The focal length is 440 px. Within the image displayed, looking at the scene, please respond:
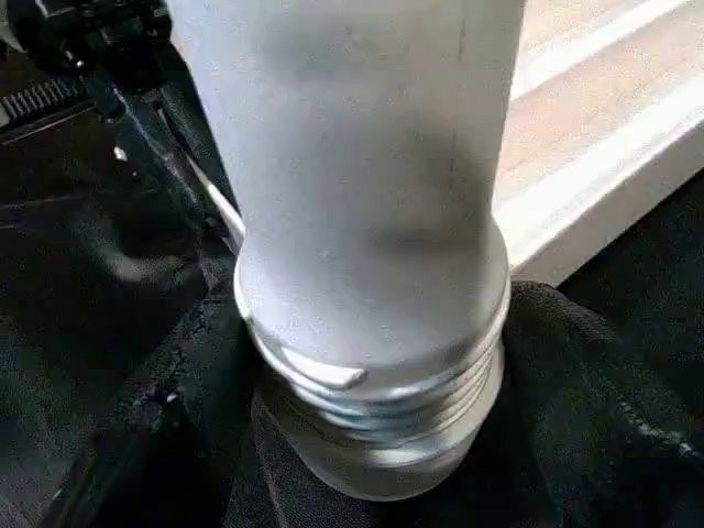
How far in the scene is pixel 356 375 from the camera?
7.4cm

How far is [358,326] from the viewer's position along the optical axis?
0.072 metres

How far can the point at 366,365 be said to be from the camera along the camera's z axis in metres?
0.073

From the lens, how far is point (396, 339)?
73 millimetres

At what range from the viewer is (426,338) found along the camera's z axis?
0.074 metres
